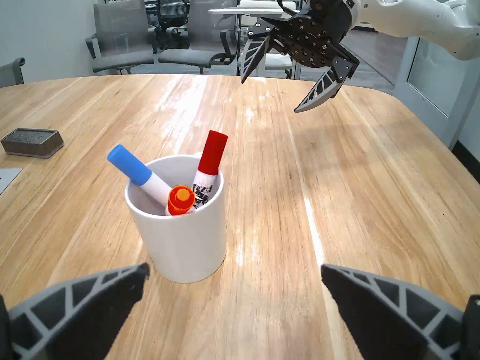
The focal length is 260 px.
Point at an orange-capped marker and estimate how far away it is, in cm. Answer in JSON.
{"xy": [181, 199], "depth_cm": 19.9}
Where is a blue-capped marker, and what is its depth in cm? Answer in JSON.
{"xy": [126, 162], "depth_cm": 18.5}
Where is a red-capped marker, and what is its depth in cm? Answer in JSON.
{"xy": [209, 166], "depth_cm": 19.4}
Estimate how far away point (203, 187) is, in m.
0.203
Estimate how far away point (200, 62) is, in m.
1.877
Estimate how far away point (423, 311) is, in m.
0.067
